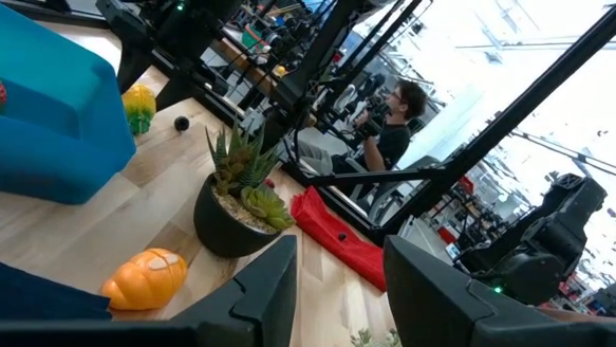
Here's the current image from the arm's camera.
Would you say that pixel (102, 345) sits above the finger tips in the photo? No.
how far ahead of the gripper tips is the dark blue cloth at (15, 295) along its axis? Approximately 73 mm.
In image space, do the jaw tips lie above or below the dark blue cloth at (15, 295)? Above.
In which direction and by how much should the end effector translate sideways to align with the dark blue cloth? Left: 190 mm.
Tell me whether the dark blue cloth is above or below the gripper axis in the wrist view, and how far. Down: 71 mm.
